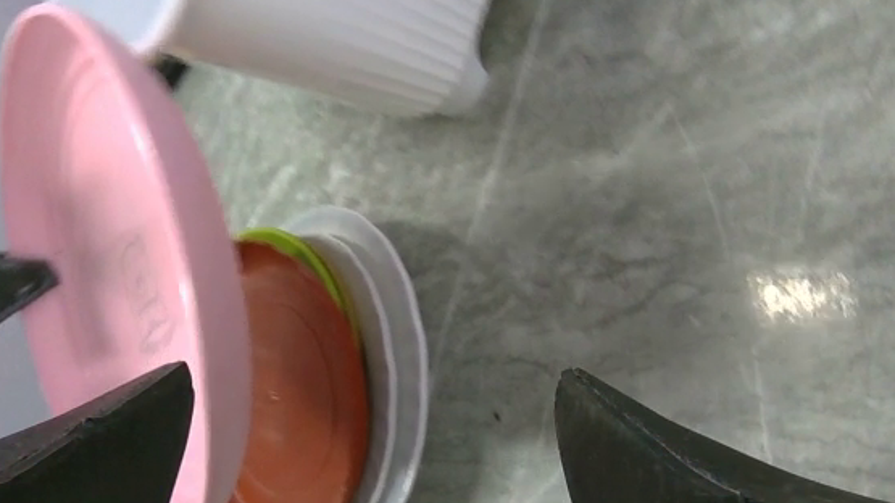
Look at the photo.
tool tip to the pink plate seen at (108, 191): 16.0 cm
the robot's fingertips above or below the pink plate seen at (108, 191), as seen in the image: below
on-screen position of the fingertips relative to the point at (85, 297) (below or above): below
